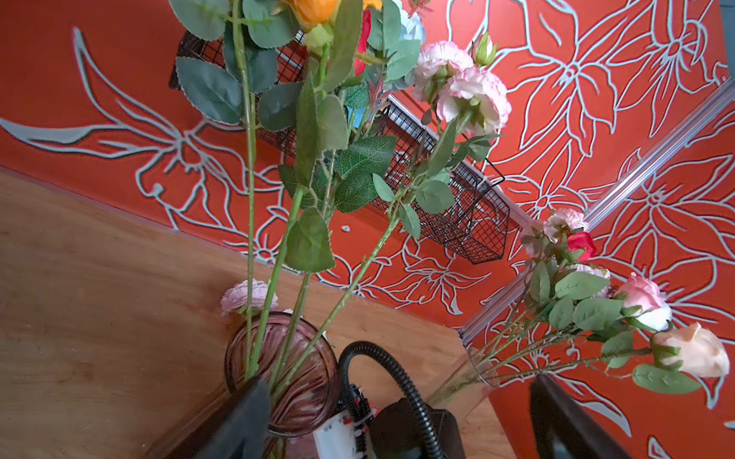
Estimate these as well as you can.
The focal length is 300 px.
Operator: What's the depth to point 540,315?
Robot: Close to 453mm.
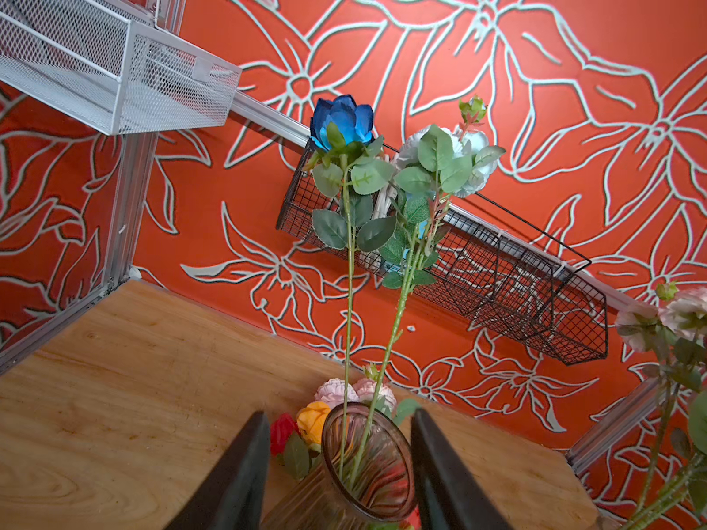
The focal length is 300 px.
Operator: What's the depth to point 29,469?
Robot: Close to 309mm.
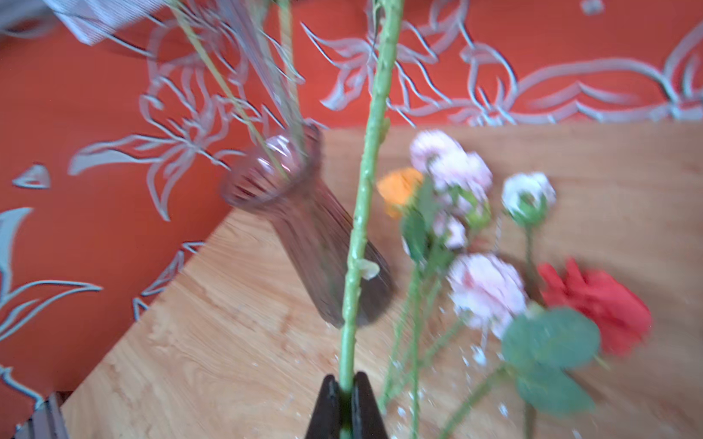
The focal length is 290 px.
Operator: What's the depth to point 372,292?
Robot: Close to 327mm.
